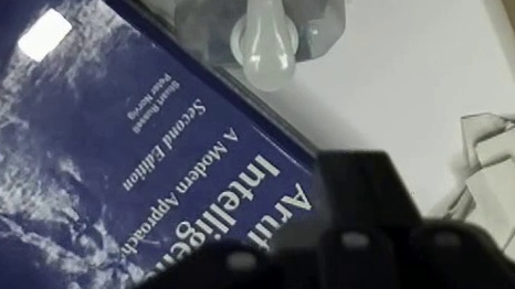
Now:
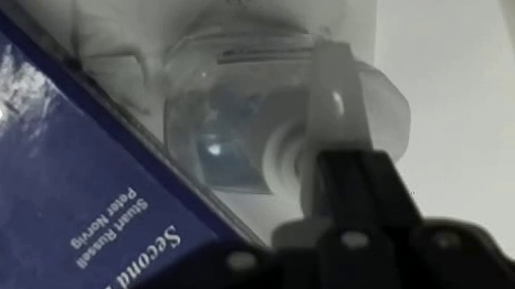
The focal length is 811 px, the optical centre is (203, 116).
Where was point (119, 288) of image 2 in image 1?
[164, 147]
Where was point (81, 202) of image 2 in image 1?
[132, 86]
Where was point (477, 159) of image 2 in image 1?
[435, 37]
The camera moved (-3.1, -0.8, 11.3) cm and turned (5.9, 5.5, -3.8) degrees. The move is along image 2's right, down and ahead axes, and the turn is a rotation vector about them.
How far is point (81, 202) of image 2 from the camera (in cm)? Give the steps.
Same point in image 1: (132, 86)
Lens distortion: small
Without the rotation = (132, 86) rotated by (-5.9, -5.5, 3.8) degrees = (52, 162)
Shift in y = 162 - 202 = -40 px
Pixels from centre = 162 - 116 = 46 px
Depth = (focal length * move down - pixels from centre * move ahead) / shift = (811 * (-0.8) - 46 * 11.3) / (-40) = (-648.8 - 519.8) / (-40) = -1168.6 / (-40) = 29.2 cm
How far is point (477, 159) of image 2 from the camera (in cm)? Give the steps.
Same point in image 1: (435, 37)
Lens distortion: small
Without the rotation = (435, 37) rotated by (-5.9, -5.5, 3.8) degrees = (354, 134)
Shift in x = 354 - 477 = -123 px
Pixels from centre = 354 - 203 = 151 px
Depth = (focal length * move right - pixels from centre * move ahead) / shift = (811 * (-3.1) - 151 * 11.3) / (-123) = (-2514.1 - 1706.3) / (-123) = -4220.4 / (-123) = 34.3 cm
